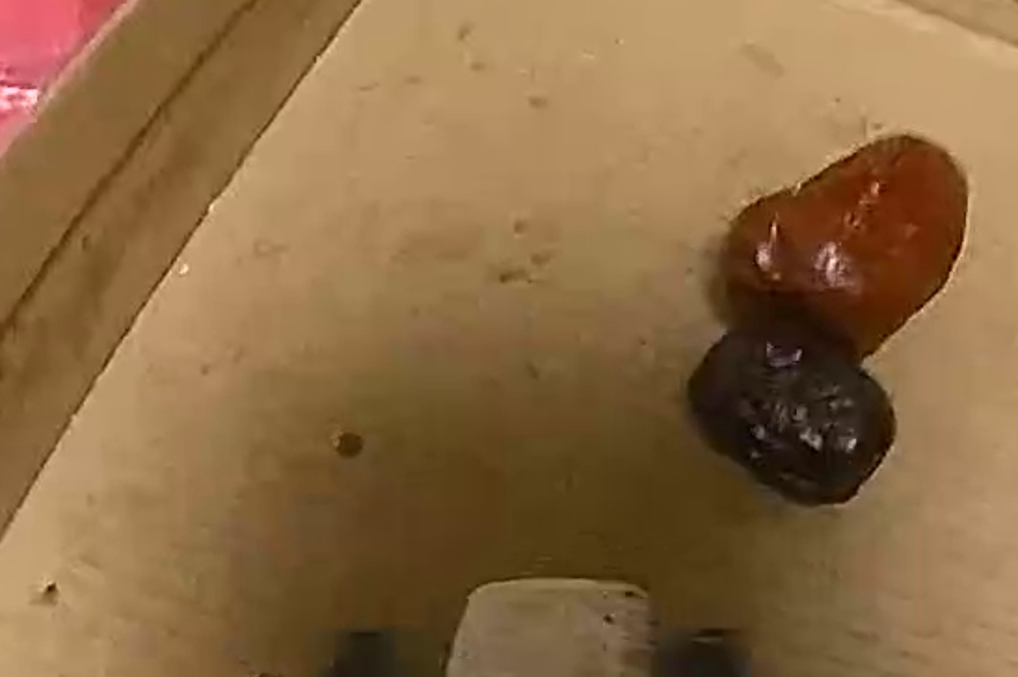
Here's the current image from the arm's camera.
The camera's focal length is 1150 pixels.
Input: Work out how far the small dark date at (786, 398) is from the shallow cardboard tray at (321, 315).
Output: 66mm
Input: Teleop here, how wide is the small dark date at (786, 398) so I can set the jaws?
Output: 26mm
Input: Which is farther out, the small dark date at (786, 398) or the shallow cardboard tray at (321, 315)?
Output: the shallow cardboard tray
